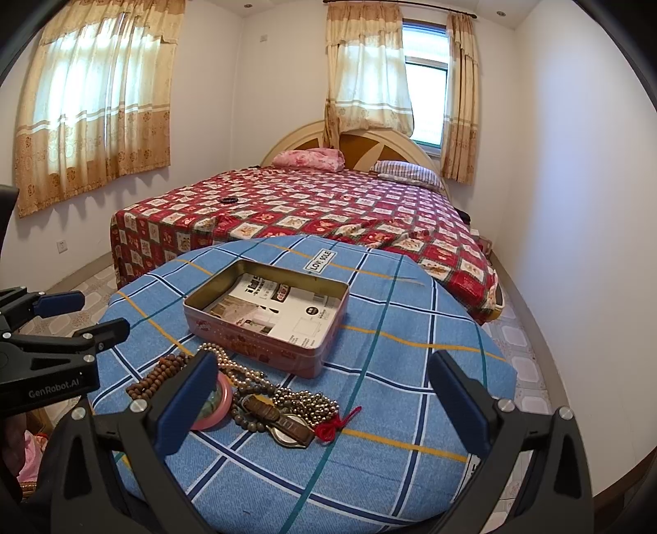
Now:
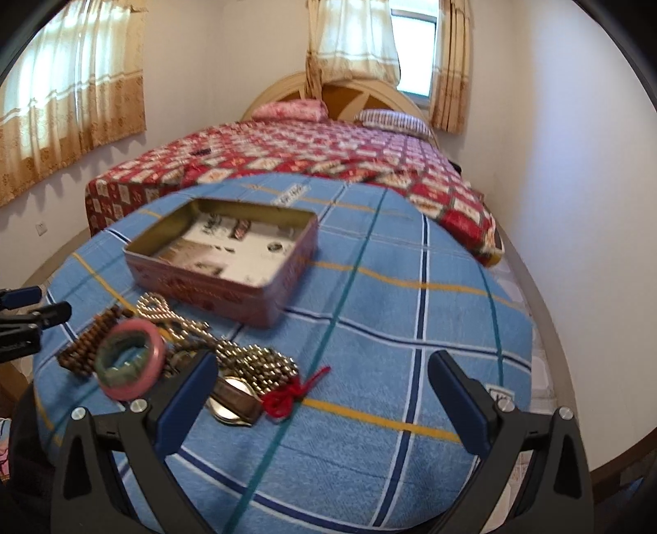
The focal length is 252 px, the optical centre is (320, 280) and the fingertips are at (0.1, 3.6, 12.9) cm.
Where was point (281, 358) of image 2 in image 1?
[328, 400]
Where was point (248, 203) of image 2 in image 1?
[288, 270]
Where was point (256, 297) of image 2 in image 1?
[307, 356]
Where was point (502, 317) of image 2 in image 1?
[491, 370]
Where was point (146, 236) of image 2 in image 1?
[200, 292]
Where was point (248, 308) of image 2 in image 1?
[299, 363]
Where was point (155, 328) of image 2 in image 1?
[222, 375]
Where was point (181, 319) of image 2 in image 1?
[241, 368]
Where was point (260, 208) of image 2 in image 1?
[298, 275]
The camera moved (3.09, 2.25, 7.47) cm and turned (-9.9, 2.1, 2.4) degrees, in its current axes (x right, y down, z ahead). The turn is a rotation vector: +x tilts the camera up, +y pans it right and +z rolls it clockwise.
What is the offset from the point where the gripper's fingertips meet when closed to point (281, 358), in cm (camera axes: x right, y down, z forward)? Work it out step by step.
Match in image 1: (328, 400)
Lens distortion: too large to triangulate
Estimated depth ≈ 17.6 cm
Right of the camera ≈ -2.8 cm
Down from the camera ≈ 5.7 cm
Offset = (right, down, depth) - fingertips = (-2.8, 5.7, 17.6) - (0.1, 3.6, 12.9) = (-2.9, 2.1, 4.7) cm
Between the fingers? no
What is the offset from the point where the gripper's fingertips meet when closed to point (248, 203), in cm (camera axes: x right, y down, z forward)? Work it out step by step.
Match in image 1: (288, 270)
Lens distortion: too large to triangulate
Estimated depth ≈ 31.4 cm
Right of the camera ≈ -9.5 cm
Down from the camera ≈ -10.1 cm
Offset = (right, down, depth) - fingertips = (-9.5, -10.1, 31.4) - (0.1, 3.6, 12.9) = (-9.6, -13.7, 18.5) cm
Between the fingers? no
